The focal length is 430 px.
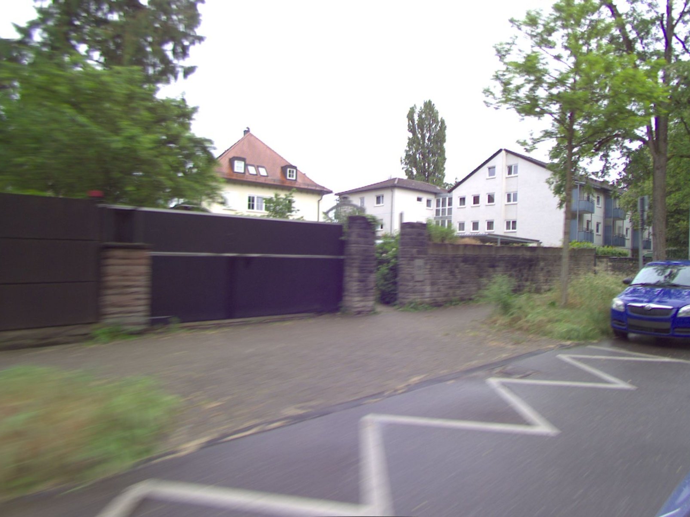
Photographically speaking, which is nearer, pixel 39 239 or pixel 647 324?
pixel 39 239

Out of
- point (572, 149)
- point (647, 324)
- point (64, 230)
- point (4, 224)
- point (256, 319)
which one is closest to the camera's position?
point (4, 224)

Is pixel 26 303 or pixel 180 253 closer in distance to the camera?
pixel 26 303

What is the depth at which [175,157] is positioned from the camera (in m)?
11.1

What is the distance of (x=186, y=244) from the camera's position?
26.4ft

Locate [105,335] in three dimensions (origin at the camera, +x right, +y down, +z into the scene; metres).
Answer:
(-3.72, 1.15, 6.85)

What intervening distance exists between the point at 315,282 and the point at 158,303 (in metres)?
3.30

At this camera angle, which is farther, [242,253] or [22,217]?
[242,253]

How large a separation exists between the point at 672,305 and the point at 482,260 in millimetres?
6000

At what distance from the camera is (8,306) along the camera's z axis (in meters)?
6.16

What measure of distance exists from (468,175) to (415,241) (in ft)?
127

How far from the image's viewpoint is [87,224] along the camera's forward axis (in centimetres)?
667

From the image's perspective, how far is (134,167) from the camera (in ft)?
27.3

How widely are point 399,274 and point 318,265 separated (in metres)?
2.63

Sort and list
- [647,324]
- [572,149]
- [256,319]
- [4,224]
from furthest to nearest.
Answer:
[572,149]
[256,319]
[647,324]
[4,224]

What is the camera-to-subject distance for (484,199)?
45238 mm

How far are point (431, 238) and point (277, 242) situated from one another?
4760mm

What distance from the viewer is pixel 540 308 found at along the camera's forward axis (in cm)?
887

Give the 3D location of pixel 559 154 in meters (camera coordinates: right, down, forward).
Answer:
(8.81, -4.08, 17.06)

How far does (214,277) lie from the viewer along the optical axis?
8376 mm

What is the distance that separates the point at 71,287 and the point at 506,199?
43.2 meters

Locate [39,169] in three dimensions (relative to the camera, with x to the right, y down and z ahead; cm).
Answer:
(-559, -158, 814)

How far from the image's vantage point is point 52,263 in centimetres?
644
